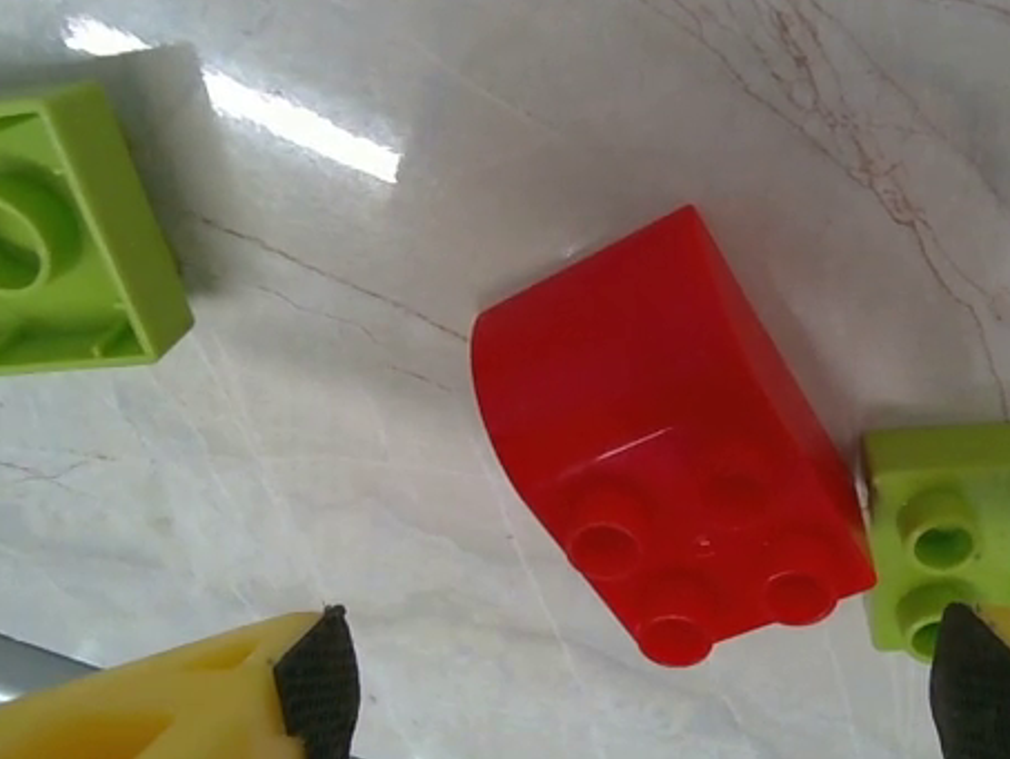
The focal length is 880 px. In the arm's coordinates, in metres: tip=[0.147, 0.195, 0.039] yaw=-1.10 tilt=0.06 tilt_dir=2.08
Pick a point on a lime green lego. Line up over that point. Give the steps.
Lime green lego: pixel (52, 277)
Going straight down, the gripper lands at: (647, 582)
Offset right in the image: about -0.069 m
Offset up in the image: about 0.035 m
Image right, in the arm's axes = (cos(yaw), sin(yaw)) = (cos(-1.10), sin(-1.10)) = (0.454, -0.891)
Image up, in the arm's axes = (-sin(yaw), cos(yaw)) = (0.891, 0.454)
Move = offset right * image right + offset up * image up = -0.069 * (0.454, -0.891) + 0.035 * (0.891, 0.454) = (0.000, 0.077) m
Target = tip + move = (0.147, 0.195) + (0.000, 0.077) = (0.147, 0.272) m
Distance to move = sqrt(0.000^2 + 0.077^2) = 0.077 m
Lined up to begin with (within 0.02 m)? 0.077 >= 0.02, so no
